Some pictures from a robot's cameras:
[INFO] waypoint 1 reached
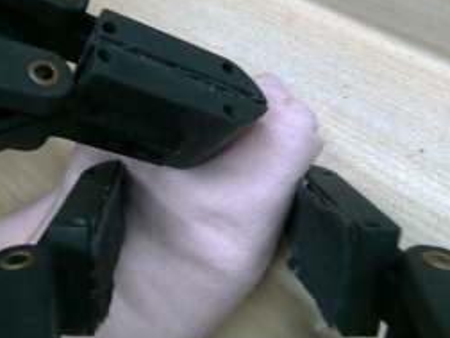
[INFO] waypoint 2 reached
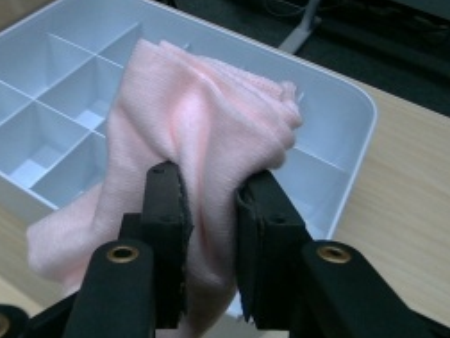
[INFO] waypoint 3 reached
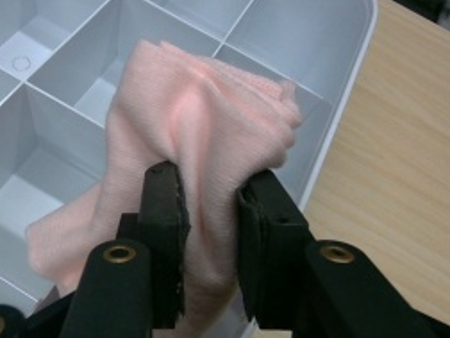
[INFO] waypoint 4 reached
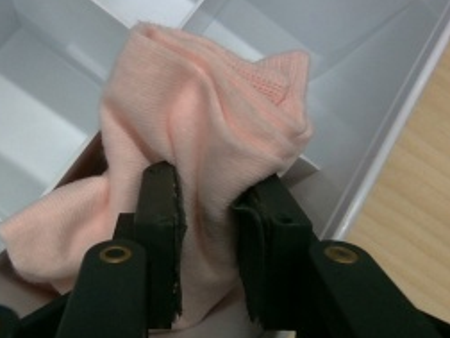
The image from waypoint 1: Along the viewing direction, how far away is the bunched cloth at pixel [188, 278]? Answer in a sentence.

The depth is 8.4 cm.

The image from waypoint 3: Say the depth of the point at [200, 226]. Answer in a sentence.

The point at [200, 226] sits about 9.2 cm away.

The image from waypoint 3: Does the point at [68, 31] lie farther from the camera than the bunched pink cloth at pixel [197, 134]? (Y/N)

Y

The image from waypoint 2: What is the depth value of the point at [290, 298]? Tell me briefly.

Roughly 7.8 cm from the viewpoint.

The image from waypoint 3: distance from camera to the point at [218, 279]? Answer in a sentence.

The point at [218, 279] sits about 9.3 cm away.

